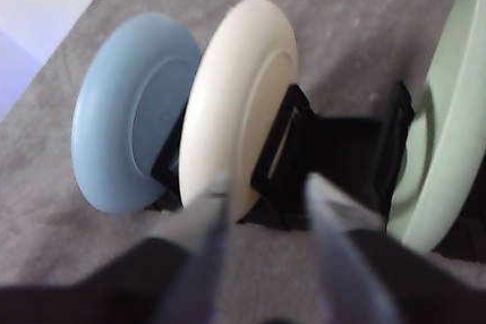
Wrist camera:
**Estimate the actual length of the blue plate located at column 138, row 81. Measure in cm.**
19.6

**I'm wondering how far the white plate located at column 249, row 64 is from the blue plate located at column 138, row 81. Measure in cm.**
15.3

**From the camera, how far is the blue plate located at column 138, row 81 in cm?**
47.6

